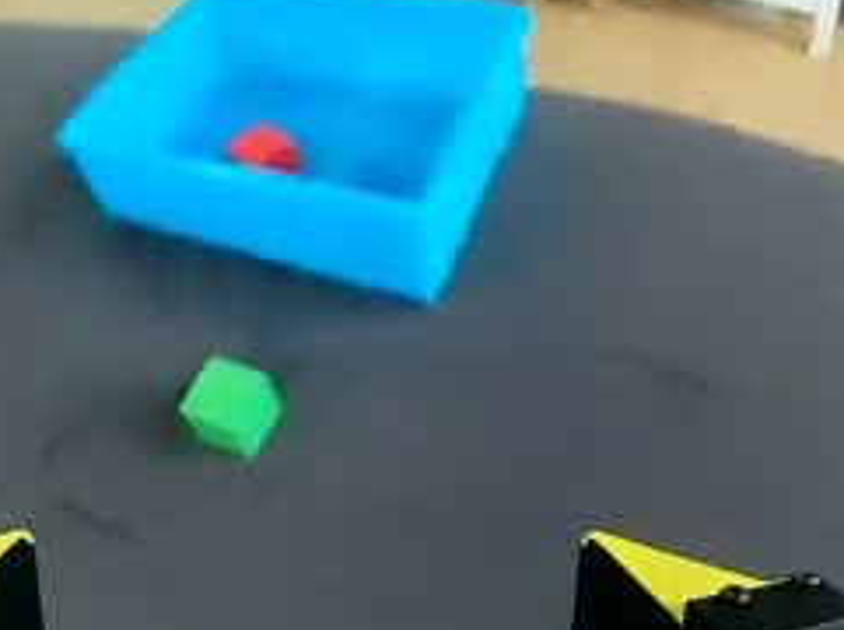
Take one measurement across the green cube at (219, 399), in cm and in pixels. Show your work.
True size ≈ 4.4 cm
Opposite edges: (187, 383), (274, 427)
Size in the image = √((274 − 187)² + (427 − 383)²) = 97 px
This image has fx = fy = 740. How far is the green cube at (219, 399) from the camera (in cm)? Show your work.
Depth = focal length × true size / size in the image = 740 × 4.4 / 97 = 33.6 cm
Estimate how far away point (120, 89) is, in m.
0.417
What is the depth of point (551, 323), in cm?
34.5
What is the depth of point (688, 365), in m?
0.316
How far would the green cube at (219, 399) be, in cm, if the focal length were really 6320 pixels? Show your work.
Depth = focal length × true size / size in the image = 6320 × 4.4 / 97 = 286.7 cm
